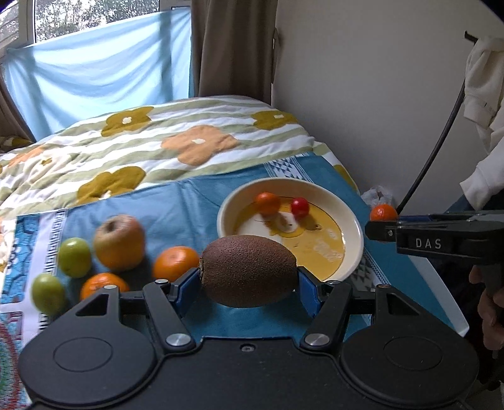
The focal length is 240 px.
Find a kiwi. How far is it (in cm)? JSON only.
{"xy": [245, 271], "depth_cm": 12.9}
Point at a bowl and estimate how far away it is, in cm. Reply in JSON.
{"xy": [235, 205], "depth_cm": 34.7}
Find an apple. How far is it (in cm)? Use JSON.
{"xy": [119, 239], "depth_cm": 24.8}
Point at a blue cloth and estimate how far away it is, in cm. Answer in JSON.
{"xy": [67, 96], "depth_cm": 103.4}
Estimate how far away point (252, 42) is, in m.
1.187
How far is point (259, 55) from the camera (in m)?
1.263
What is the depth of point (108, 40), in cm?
93.4
